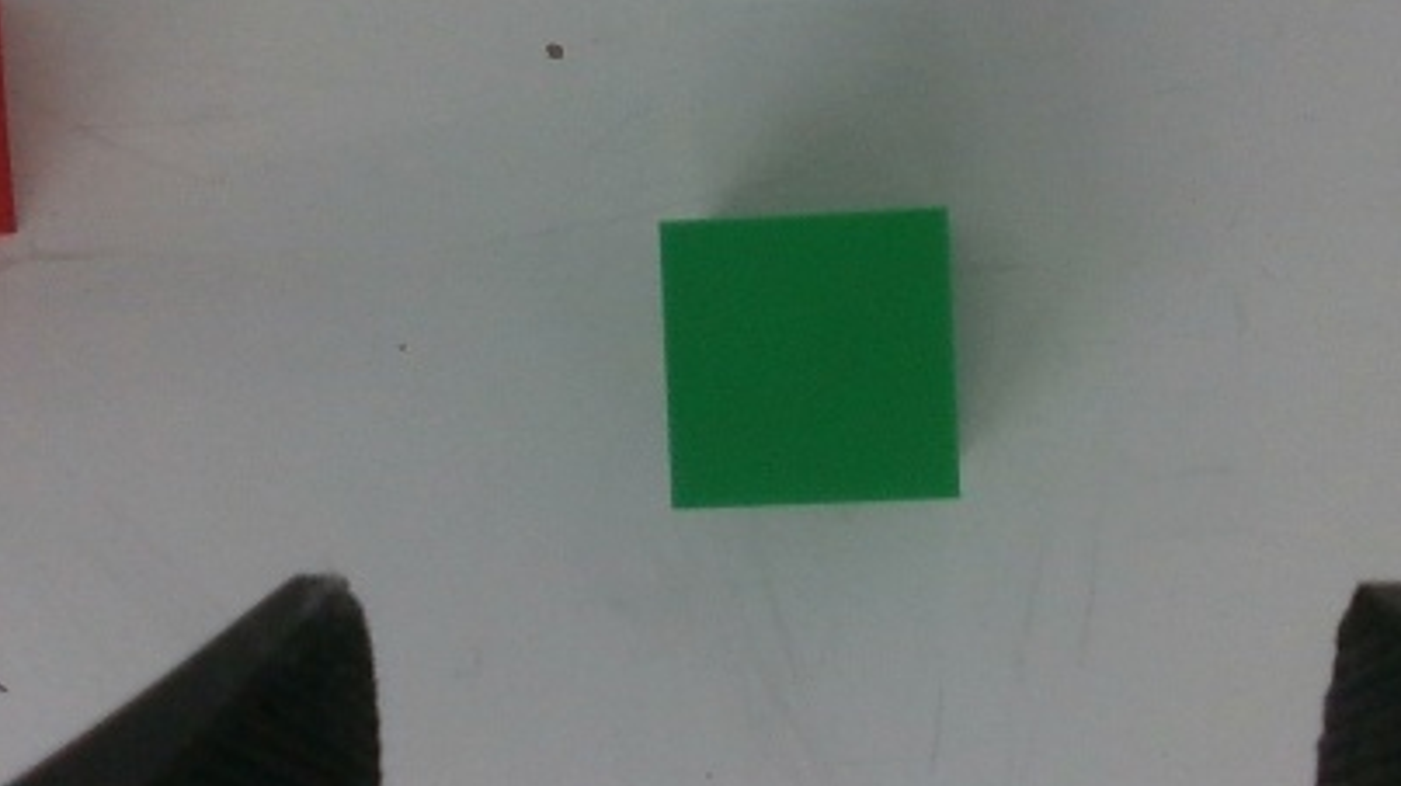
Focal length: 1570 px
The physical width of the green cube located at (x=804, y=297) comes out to 48 millimetres.
